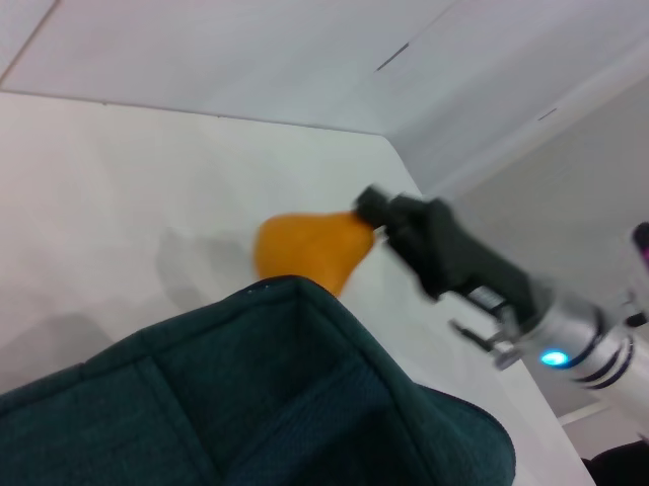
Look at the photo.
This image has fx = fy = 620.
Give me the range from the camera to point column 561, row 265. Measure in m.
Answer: 1.465
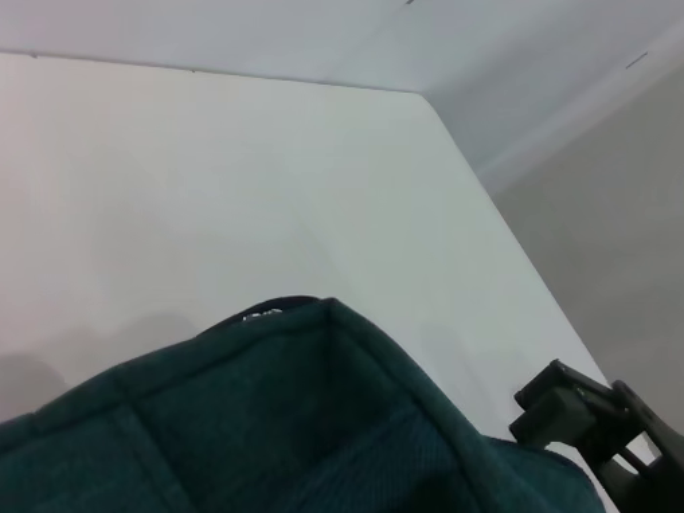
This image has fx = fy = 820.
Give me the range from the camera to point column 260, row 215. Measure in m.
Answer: 0.558
